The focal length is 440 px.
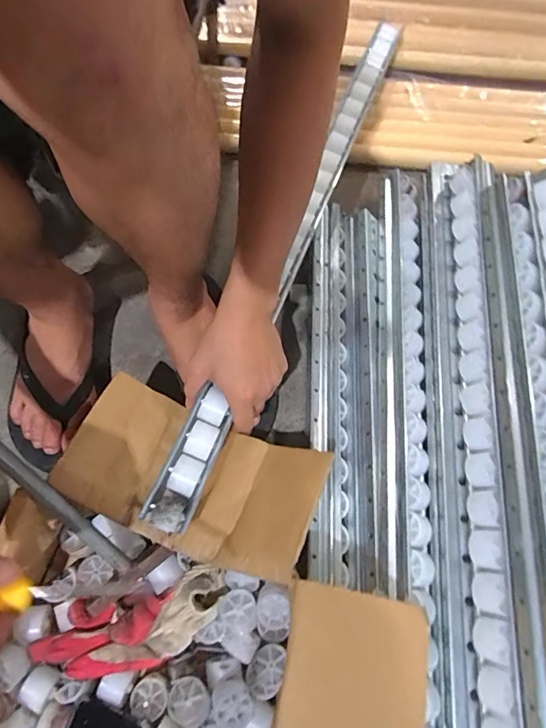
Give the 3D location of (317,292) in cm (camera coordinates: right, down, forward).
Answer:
(5.8, -9.2, 56.4)

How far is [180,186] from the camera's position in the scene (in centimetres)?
25.4

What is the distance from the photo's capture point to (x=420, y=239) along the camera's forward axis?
0.597 metres

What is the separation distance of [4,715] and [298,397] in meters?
0.431

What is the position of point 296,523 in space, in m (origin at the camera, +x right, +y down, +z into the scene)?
(0.022, 0.144, 0.398)

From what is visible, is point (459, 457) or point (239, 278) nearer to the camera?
point (239, 278)

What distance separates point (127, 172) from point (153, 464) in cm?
30.8

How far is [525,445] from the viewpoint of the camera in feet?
1.291

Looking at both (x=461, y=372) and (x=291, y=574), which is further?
(x=461, y=372)

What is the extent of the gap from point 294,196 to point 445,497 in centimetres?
32.7

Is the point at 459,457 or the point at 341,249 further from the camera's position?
the point at 341,249

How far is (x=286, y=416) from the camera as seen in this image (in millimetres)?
551

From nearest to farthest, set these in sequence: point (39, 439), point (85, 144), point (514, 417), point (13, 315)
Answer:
point (85, 144), point (514, 417), point (39, 439), point (13, 315)

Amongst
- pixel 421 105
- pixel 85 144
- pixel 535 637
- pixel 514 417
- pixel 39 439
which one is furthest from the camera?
pixel 421 105

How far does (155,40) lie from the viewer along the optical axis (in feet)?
0.591

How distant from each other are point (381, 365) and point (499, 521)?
208 mm

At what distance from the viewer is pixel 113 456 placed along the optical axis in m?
0.432

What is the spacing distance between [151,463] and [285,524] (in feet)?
0.493

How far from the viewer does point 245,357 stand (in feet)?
1.355

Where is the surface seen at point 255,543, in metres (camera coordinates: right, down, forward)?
(-0.016, 0.165, 0.404)

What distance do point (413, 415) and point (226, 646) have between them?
30.4cm

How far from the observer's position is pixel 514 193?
1.596 ft

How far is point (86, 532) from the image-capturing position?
41.5 cm
